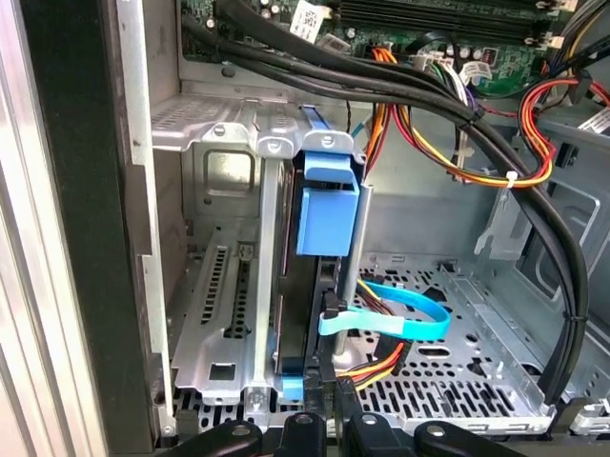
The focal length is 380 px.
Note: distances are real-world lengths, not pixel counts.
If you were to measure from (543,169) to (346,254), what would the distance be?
0.136 metres

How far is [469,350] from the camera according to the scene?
24.4 cm

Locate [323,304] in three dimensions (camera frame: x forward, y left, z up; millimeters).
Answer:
(158, -8, -30)

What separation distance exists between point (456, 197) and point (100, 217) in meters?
0.279

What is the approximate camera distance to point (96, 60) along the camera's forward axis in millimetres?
97

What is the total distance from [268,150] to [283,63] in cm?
7.6

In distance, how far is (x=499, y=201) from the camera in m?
0.250

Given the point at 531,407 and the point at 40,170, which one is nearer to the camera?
the point at 40,170

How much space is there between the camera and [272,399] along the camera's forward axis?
0.600 ft

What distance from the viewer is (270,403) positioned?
7.19 inches

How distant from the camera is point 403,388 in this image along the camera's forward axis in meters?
0.209

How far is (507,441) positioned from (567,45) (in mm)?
248

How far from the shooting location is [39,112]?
0.101m

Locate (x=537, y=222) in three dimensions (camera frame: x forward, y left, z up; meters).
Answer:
(0.211, -0.131, 0.006)

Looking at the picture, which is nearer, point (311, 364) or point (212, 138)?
point (212, 138)

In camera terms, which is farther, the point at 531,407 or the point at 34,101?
the point at 531,407

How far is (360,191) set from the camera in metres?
0.149

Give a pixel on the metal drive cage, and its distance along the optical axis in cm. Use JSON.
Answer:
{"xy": [230, 315], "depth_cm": 22.3}

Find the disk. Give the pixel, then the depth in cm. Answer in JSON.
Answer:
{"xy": [315, 287], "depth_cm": 16.0}

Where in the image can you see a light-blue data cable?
[400, 319]
